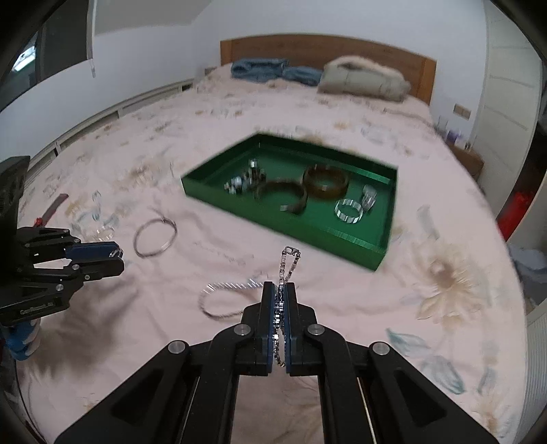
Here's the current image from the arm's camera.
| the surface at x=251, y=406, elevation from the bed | 0.00 meters. |
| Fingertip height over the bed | 0.06 meters. |
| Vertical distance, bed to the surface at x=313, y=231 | 0.02 meters. |
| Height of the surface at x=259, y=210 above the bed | 0.02 meters. |
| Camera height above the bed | 0.18 meters. |
